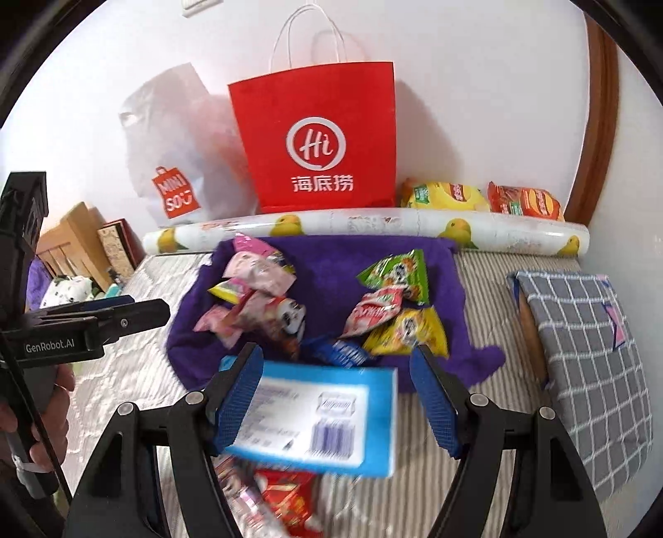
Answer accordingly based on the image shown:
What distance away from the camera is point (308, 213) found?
1.176ft

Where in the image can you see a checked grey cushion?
(584,348)

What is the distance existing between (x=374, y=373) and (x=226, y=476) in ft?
0.556

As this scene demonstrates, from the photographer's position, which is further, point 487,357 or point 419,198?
point 419,198

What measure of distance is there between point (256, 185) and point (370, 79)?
24.1cm

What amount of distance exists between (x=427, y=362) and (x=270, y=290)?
0.201 metres

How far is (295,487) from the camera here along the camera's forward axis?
0.161m

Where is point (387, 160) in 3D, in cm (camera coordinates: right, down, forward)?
(7.1, -17.1, 32.8)

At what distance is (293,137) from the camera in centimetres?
31.4

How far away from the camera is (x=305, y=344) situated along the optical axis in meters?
0.260

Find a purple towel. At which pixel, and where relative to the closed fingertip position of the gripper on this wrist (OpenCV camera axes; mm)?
(323,273), offset (-20, -48, 225)

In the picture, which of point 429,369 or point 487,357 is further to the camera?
point 487,357

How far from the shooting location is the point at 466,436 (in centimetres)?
6.0

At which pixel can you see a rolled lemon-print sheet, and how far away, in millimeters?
(373, 228), 349 millimeters

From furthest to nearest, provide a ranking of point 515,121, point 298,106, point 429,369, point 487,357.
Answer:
point 515,121
point 298,106
point 487,357
point 429,369

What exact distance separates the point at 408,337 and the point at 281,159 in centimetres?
30.0

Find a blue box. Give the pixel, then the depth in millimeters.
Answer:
[315, 418], 171 millimeters

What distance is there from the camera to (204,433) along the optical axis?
6.1 cm

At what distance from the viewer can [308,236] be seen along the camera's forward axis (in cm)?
36.4

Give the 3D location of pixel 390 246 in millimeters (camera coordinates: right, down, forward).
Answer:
(75, -49, 348)

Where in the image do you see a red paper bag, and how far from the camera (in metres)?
(319, 137), 0.310 metres

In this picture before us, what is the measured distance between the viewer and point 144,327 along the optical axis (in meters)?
0.125
